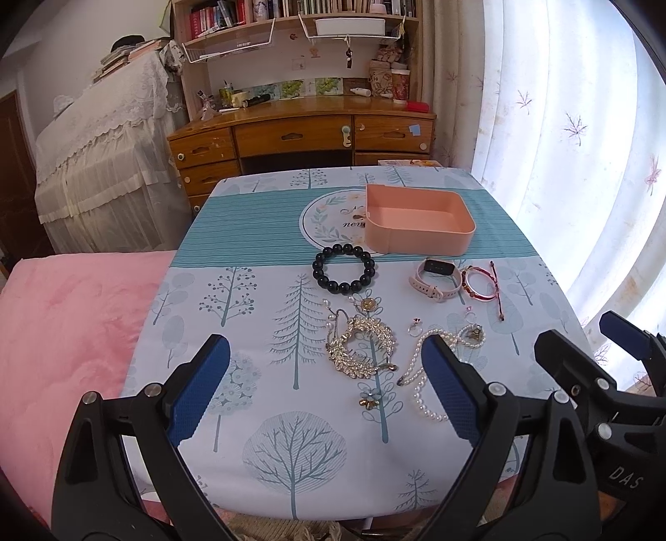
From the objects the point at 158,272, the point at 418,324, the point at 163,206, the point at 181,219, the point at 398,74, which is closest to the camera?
the point at 418,324

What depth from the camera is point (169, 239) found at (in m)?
1.149

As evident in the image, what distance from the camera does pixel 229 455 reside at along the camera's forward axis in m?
0.185

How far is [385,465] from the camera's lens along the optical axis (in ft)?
0.577

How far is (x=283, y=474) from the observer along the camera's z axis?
0.570 feet

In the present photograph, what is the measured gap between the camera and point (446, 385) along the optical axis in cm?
8.4

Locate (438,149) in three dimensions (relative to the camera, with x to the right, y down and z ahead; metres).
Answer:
(0.486, -0.487, 0.965)

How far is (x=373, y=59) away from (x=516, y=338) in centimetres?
146.0

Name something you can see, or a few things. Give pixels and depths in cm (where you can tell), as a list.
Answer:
- black bead bracelet (344,269)
- gold ornament (360,348): 27.1 cm
- table (233,233): 43.5 cm

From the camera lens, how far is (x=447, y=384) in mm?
84

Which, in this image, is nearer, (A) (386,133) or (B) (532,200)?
(B) (532,200)

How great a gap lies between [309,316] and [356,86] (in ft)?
4.583

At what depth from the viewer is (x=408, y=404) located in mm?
219

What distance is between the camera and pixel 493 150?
20.44 inches

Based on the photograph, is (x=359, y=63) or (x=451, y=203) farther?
(x=359, y=63)

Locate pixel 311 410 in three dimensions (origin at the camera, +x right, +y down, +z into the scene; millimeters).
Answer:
(-14, 148, 223)

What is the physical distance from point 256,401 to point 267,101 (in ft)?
4.821

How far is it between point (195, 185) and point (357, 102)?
33.66 inches
